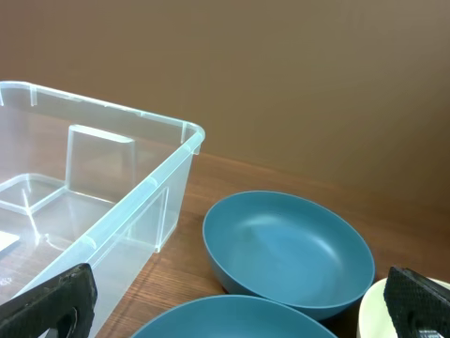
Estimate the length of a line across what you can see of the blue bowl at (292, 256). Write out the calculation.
Actual size ~ 19.9 cm
Opposite edges: (203, 226), (373, 278)
Size in pixels = sqrt((373 - 203)**2 + (278 - 226)**2) = 178 px
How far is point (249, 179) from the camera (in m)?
0.573
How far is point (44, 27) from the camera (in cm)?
58.2
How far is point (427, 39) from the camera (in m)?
0.500
